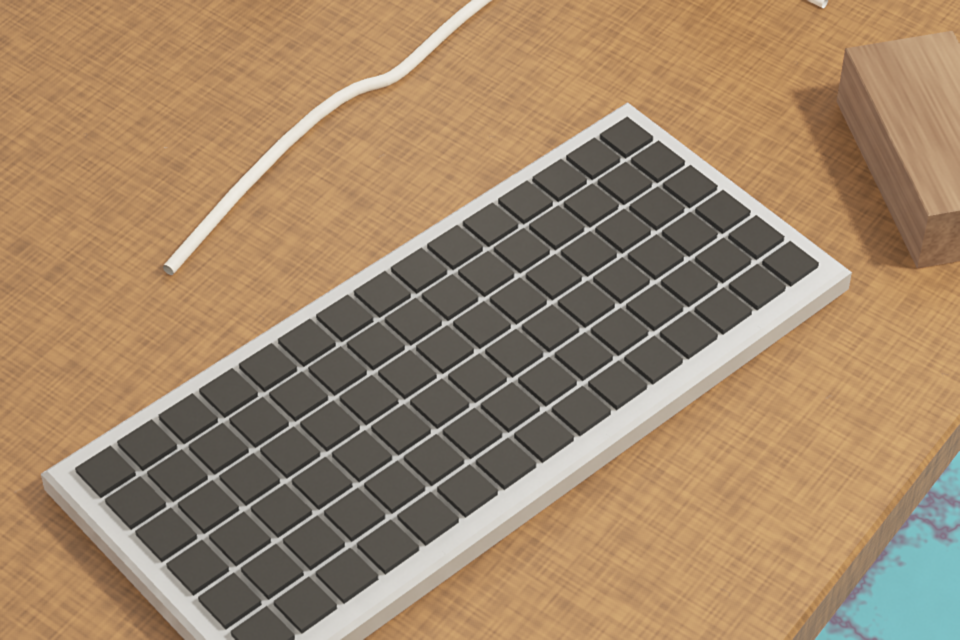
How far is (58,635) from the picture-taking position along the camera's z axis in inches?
32.61

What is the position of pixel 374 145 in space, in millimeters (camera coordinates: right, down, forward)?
(-45, -75, 990)

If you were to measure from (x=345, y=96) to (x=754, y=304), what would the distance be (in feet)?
0.695

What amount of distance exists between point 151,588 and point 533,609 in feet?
0.450

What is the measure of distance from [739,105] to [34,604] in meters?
0.377

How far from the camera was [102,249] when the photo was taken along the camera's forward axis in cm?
95.1

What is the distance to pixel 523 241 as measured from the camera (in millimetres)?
930

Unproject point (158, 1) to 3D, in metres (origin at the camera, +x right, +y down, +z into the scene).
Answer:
(-0.146, -0.145, 1.051)

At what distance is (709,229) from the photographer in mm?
935

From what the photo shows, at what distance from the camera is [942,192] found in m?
0.927

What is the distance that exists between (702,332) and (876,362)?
72 mm

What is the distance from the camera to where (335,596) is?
82.2cm

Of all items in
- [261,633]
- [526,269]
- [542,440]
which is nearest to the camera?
[261,633]

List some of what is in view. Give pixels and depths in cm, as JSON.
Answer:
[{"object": "block", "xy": [910, 135], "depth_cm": 94.8}]

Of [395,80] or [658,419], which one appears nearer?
[658,419]

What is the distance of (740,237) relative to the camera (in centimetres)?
93.2

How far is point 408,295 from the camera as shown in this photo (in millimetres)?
912

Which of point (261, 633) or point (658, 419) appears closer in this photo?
point (261, 633)
